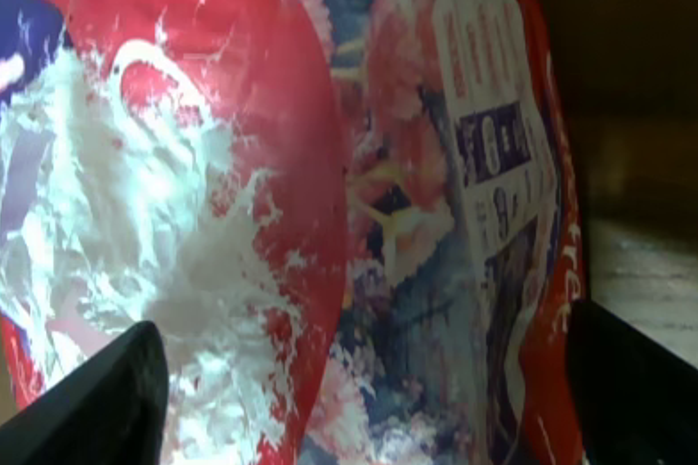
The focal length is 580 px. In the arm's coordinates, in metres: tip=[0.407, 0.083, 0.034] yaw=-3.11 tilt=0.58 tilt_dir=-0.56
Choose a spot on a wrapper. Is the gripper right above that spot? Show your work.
Wrapper: at (266, 155)
Spot straight below the gripper: (347, 363)
Error right in the picture ~ -0.005 m
Error up in the picture ~ 0.036 m
Picture right, in the arm's axes = (cos(yaw), sin(yaw)) = (cos(-3.11), sin(-3.11)) = (-1.000, -0.032)
Picture up, in the arm's axes = (-sin(yaw), cos(yaw)) = (0.032, -1.000)
Move = error right * picture right + error up * picture up = -0.005 * (-1.000, -0.032) + 0.036 * (0.032, -1.000) = (0.006, -0.036) m
Goal = tip + move = (0.407, 0.083) + (0.006, -0.036) = (0.413, 0.047) m
Distance to move = sqrt(0.006**2 + (-0.036)**2) = 0.036 m
Lined up (within 0.02 m)? 0.036 >= 0.02, so no
